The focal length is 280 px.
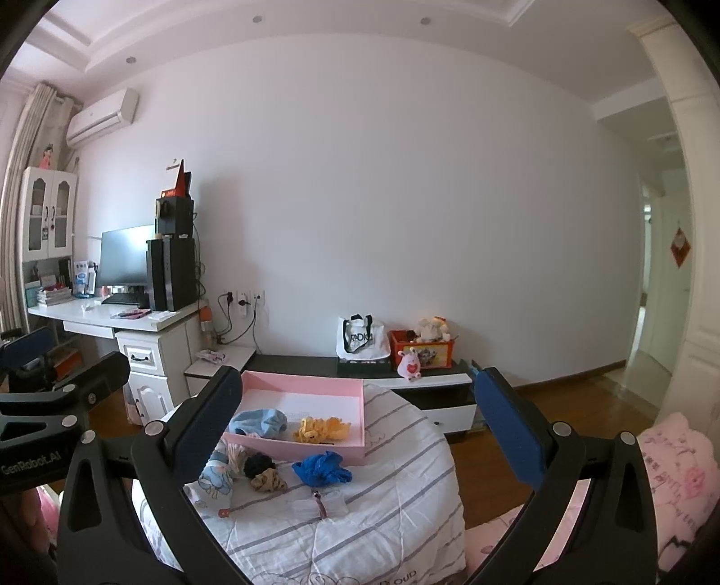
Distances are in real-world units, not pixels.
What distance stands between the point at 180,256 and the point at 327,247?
88.0cm

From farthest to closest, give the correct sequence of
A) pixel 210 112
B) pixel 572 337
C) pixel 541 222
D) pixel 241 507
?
1. pixel 572 337
2. pixel 541 222
3. pixel 210 112
4. pixel 241 507

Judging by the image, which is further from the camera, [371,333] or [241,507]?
[371,333]

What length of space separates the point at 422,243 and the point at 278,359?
113.5 cm

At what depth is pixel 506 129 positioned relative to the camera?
1.51 metres

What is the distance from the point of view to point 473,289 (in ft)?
5.58

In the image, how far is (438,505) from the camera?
0.32 meters

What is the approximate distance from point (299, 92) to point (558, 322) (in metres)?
2.54

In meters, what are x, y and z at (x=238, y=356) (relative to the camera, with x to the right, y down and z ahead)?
(-0.710, 0.395, 1.535)

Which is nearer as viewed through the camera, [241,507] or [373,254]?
[241,507]

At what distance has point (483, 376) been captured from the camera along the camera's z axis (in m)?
0.10

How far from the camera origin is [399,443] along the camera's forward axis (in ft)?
1.58

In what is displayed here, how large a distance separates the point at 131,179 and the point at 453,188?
7.617 ft

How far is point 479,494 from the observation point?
3.293 ft

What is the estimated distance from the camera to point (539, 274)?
5.581 ft

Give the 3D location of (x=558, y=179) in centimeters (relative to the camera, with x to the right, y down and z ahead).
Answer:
(154.1, -85.4, 157.7)

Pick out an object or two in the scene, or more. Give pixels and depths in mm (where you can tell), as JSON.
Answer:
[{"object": "tan scrunchie", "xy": [268, 484], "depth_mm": 335}, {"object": "striped white cloth", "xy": [405, 503], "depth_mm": 325}, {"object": "pink tray", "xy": [330, 447], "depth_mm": 411}, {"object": "small clear packet", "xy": [326, 500]}, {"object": "blue cloth", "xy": [322, 468], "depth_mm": 359}, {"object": "black scrunchie", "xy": [257, 463], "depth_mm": 364}]

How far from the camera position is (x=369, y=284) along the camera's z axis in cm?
166.5
